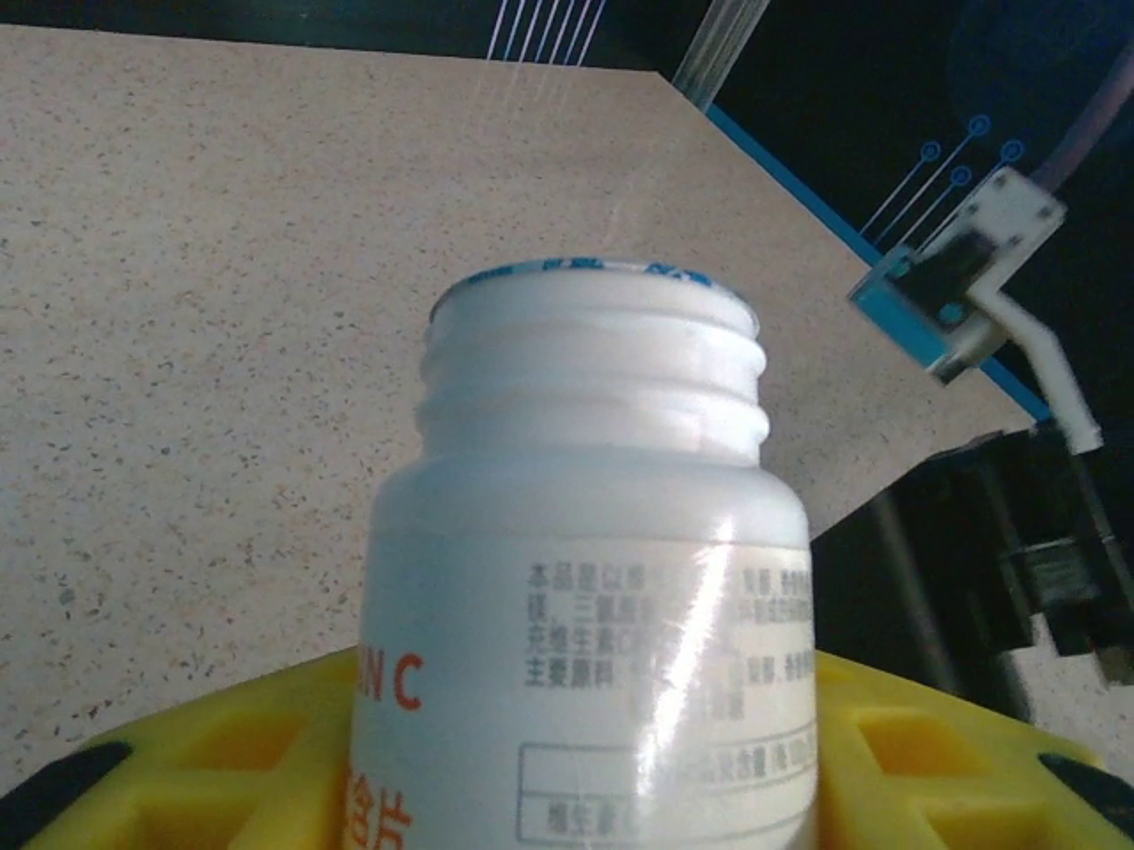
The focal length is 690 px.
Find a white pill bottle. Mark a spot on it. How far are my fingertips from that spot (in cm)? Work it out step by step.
Where the fingertips would meet: at (576, 677), depth: about 9.3 cm
White pill bottle: at (589, 641), depth: about 5.4 cm
Forward = object depth - fingertip depth = 5.4 - 9.3 = -3.9 cm
Right of the fingertips: about 0.0 cm
Down from the fingertips: about -1.7 cm
Total distance = sqrt(forward^2 + right^2 + down^2) = sqrt((-3.9)^2 + 0.0^2 + (-1.7)^2) = 4.3 cm
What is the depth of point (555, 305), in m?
0.063
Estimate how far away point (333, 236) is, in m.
0.378
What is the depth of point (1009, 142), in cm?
58.9
